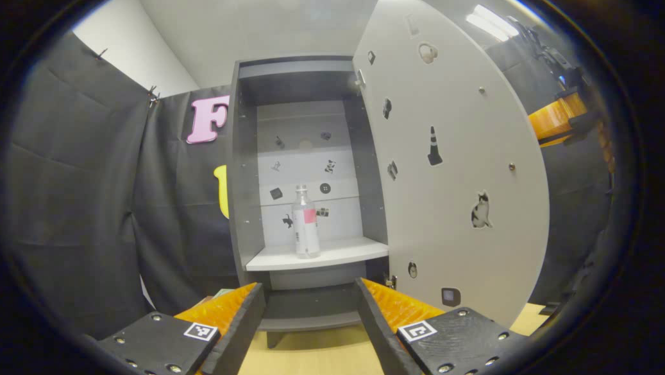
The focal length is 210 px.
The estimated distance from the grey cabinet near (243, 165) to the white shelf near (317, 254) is 0.344 meters.
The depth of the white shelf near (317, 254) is 0.508 meters.
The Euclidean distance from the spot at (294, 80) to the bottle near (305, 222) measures 0.525 meters.
